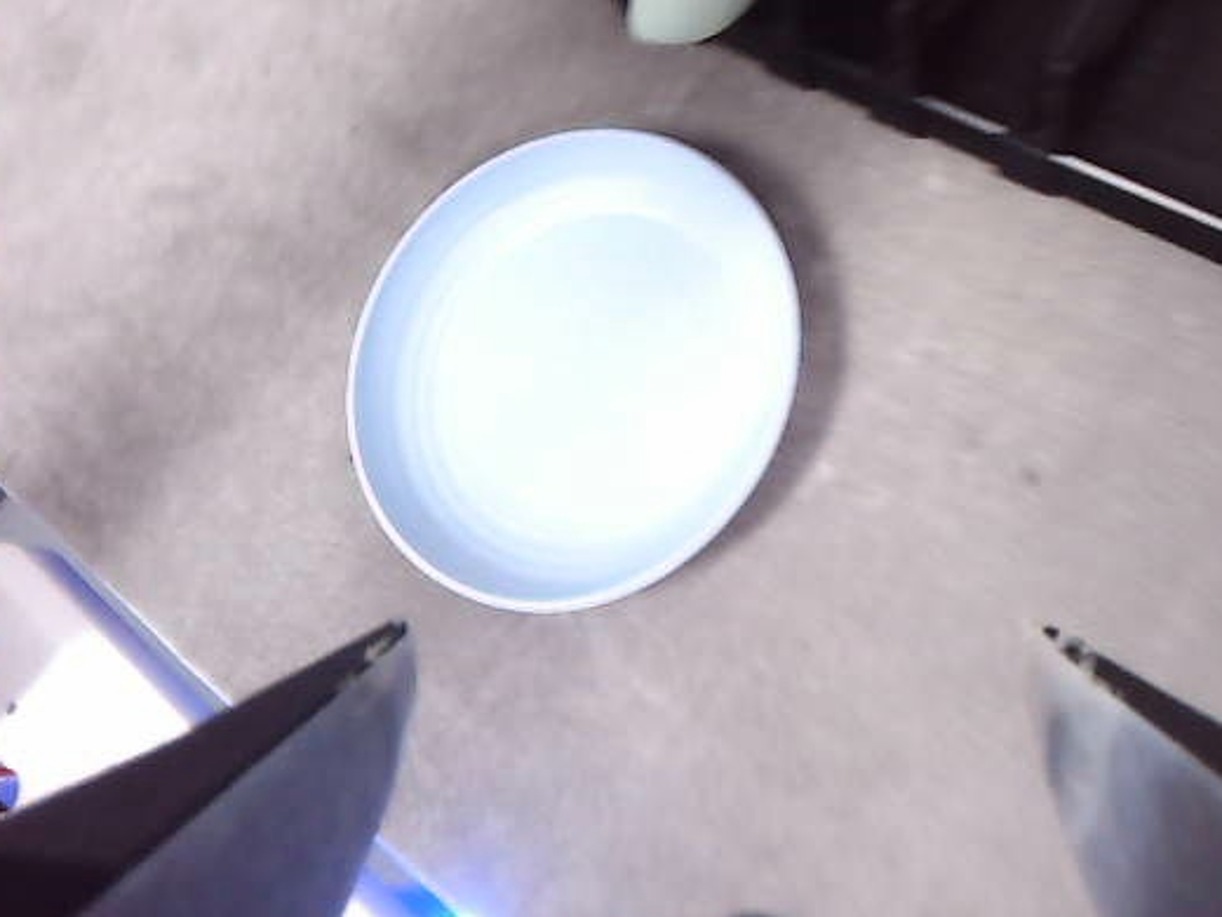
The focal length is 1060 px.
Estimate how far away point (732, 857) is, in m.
0.384
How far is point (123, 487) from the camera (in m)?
0.511
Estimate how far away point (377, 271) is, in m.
0.493
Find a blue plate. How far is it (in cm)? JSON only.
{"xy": [574, 367], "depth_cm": 44.2}
